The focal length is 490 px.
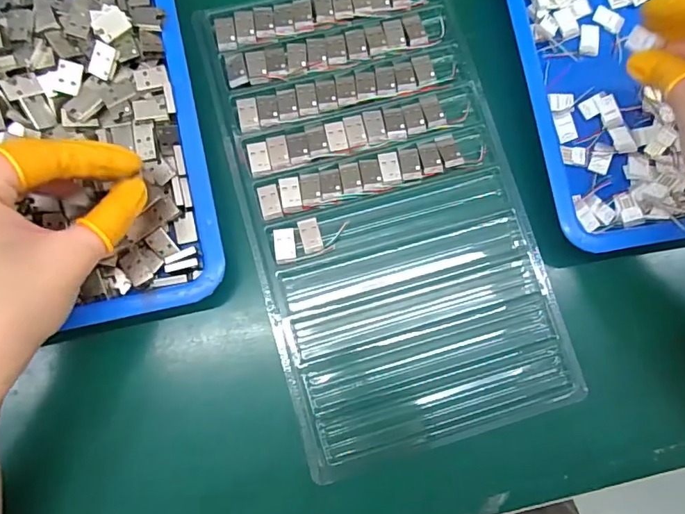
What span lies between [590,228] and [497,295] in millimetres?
70

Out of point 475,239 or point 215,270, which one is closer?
point 215,270

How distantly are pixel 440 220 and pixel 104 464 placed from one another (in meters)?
0.240

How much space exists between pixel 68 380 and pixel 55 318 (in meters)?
0.089

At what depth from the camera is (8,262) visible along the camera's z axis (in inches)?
8.02

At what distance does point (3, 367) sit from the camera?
20.7 cm

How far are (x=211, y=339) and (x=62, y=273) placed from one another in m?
0.091

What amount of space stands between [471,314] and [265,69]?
197 mm

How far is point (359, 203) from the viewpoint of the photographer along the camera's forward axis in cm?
29.4

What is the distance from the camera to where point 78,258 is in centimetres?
22.6

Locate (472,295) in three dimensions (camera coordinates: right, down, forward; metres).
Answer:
(0.080, 0.024, 0.291)

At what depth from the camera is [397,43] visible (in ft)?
1.030

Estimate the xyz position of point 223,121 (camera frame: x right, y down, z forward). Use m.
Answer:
(-0.071, -0.082, 0.307)

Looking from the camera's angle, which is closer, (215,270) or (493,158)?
(215,270)

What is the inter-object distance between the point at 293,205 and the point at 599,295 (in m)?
0.199

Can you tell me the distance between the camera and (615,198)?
0.963ft

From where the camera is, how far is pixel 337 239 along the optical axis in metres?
0.292

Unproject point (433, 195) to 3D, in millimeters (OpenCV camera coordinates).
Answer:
(57, -37, 297)

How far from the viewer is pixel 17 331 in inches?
8.23

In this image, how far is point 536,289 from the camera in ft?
0.928
